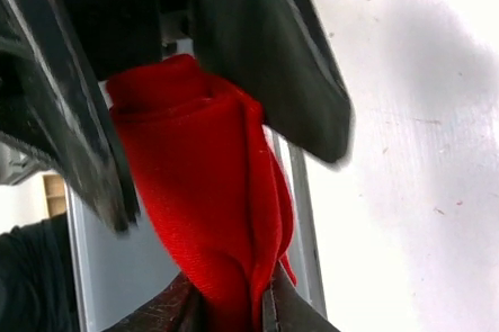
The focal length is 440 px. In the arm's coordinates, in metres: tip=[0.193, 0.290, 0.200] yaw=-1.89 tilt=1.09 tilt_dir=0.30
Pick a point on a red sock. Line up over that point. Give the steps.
Red sock: pixel (207, 176)
Spot straight below the gripper: (476, 223)
Gap right in the image ≈ 0.036 m, after correcting for the viewing angle (in raw pixels, the point is left of the landing spot)
Gap up in the image ≈ 0.029 m
Image right, in the arm's axes = (cos(yaw), sin(yaw)) = (cos(-1.89), sin(-1.89)) = (-0.314, -0.949)
Image up, in the arm's axes = (-sin(yaw), cos(yaw)) = (0.949, -0.314)
Move = gap right × image right + gap up × image up = 0.036 × (-0.314, -0.949) + 0.029 × (0.949, -0.314) = (0.016, -0.043) m
Target = tip + move = (0.193, 0.290) + (0.016, -0.043) = (0.209, 0.247) m
Distance to move = √(0.016² + (-0.043)²) = 0.046 m
Lined up already (within 0.02 m)? 0.046 ≥ 0.02, so no
